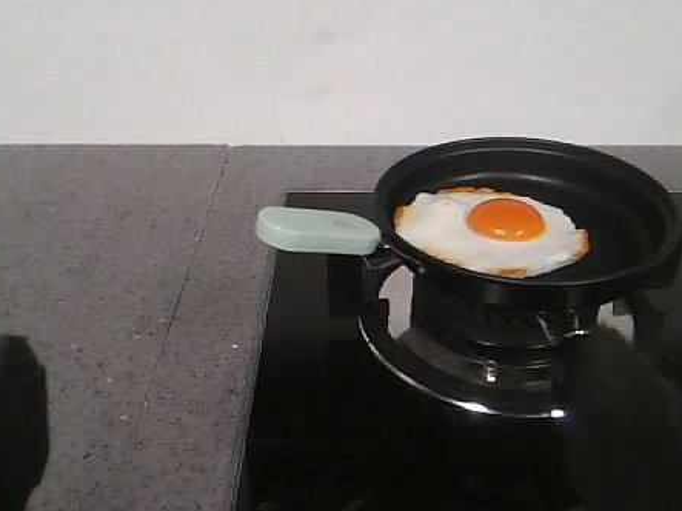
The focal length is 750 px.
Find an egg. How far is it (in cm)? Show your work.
Position in the image: (488, 231)
Edge pixels: (396, 212), (587, 250)
Span in the image = sqrt((587 - 396)**2 + (250 - 212)**2) = 195 px
Actual span ~ 10.9 cm
Depth = focal length * actual span / span in the image = 750 * 10.9 / 195 = 41.9 cm
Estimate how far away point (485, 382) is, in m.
0.41
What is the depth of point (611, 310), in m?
0.47
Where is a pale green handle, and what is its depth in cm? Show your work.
Position in the image: (290, 228)
Edge pixels: (255, 226), (378, 236)
Span in the image = sqrt((378 - 255)**2 + (236 - 226)**2) = 123 px
Actual span ~ 6.1 cm
Depth = focal length * actual span / span in the image = 750 * 6.1 / 123 = 37.2 cm
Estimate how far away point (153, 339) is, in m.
0.47
